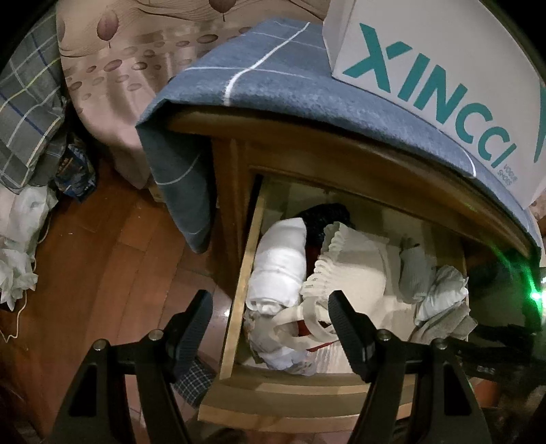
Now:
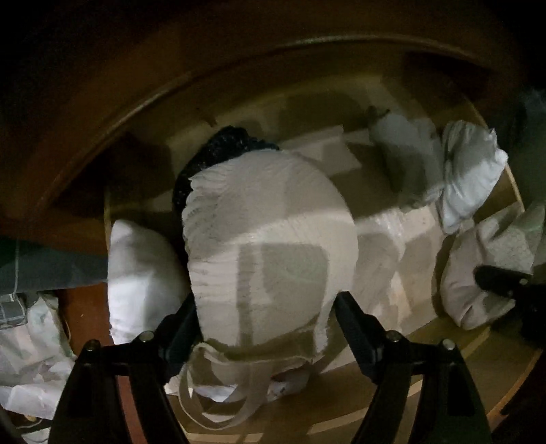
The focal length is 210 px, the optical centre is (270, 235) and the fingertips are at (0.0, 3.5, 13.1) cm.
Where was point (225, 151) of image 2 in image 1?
[339, 218]
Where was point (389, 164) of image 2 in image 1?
[404, 273]
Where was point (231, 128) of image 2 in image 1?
[345, 209]
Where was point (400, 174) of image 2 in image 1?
[407, 280]
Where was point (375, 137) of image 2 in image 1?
[404, 255]
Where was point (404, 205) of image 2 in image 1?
[399, 298]
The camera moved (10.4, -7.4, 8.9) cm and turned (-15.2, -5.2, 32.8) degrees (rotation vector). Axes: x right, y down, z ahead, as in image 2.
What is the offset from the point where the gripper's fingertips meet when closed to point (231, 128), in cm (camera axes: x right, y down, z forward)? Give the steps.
In image 1: (345, 209)
Lens distortion: too large to triangulate
Depth ≈ 15.6 cm
Right of the camera ≈ -3.2 cm
Down from the camera ≈ -8.8 cm
Offset = (right, down, depth) - fingertips = (-3.2, -8.8, 15.6) - (0.0, 3.5, 13.1) = (-3.2, -12.3, 2.5) cm
Between the fingers? no
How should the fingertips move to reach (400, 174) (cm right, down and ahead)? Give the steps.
In image 1: (407, 280)
Lens distortion: too large to triangulate
Depth ≈ 14.2 cm
Right of the camera ≈ 10.6 cm
Down from the camera ≈ -5.0 cm
Offset = (right, down, depth) - fingertips = (10.6, -5.0, 14.2) - (0.0, 3.5, 13.1) = (10.6, -8.5, 1.1) cm
Between the fingers? no
